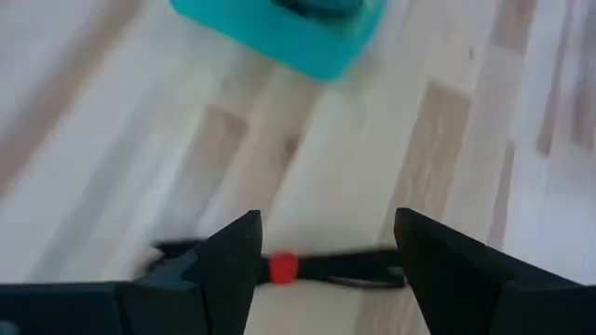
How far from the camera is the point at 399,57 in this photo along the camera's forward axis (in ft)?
0.944

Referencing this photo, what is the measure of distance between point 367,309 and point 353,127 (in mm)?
146

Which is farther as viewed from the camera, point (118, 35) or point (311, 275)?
point (118, 35)

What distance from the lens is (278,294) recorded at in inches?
8.55

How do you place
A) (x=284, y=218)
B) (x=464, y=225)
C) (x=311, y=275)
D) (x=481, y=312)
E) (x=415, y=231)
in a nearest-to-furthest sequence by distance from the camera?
(x=481, y=312), (x=415, y=231), (x=311, y=275), (x=284, y=218), (x=464, y=225)

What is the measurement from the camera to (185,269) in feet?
0.209

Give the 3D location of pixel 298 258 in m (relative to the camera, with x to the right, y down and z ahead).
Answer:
(-0.002, 0.061, 0.209)

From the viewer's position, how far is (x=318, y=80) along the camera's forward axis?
0.875 ft

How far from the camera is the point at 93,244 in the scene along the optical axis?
8.14 inches

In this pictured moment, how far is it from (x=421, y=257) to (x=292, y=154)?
0.552 feet

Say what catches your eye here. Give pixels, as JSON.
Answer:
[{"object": "black USB-C cable", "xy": [317, 268]}]

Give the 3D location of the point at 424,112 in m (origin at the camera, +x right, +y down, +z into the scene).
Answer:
(0.113, -0.054, 0.276)

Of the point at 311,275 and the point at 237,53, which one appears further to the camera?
the point at 237,53

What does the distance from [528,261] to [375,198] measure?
0.144 metres

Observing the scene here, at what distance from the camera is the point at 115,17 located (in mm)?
253

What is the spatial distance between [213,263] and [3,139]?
0.249m

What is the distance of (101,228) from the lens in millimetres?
210

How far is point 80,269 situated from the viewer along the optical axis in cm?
20.1
